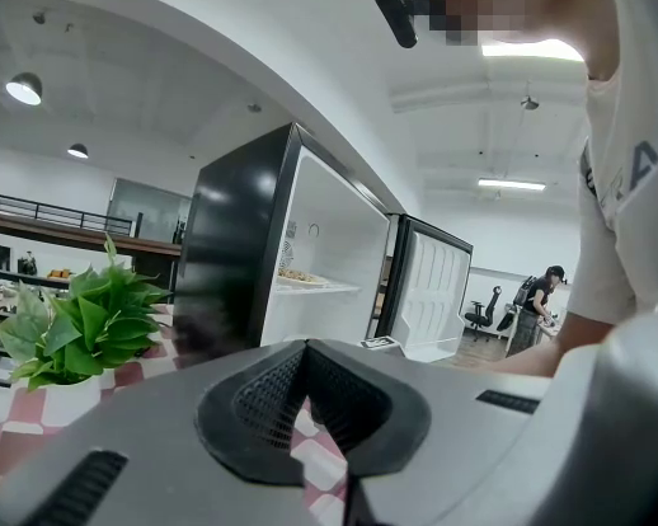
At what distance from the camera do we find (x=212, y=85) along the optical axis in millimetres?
1671

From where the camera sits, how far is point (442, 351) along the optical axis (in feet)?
2.094

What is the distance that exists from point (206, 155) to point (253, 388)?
16.999ft

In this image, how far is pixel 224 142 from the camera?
3115mm

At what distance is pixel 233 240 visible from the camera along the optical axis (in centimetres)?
23.5

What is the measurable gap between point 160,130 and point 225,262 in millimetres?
4579

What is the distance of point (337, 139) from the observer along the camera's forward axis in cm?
154.4

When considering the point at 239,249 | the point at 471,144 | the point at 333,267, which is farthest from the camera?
the point at 471,144

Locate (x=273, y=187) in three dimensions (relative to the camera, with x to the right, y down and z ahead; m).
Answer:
(-0.061, -0.084, 0.198)

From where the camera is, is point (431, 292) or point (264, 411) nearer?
point (264, 411)

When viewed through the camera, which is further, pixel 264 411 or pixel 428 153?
pixel 428 153

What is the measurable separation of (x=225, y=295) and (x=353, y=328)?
40.1 cm

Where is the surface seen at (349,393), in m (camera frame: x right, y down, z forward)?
(0.010, 0.053, 0.072)

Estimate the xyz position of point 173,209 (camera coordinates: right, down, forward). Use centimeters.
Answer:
(-388.0, -132.3, 378.9)

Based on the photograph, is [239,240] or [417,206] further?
[417,206]

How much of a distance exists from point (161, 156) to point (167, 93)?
2.040m

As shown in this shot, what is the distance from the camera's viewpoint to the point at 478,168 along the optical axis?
314.9 cm

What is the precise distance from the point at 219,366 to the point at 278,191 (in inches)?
7.08

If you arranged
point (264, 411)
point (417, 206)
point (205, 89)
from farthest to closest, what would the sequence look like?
point (417, 206), point (205, 89), point (264, 411)

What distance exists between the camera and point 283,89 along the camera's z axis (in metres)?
0.982

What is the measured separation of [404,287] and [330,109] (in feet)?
5.113

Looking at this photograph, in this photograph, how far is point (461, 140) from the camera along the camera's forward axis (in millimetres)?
2656

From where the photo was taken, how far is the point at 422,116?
7.825 feet
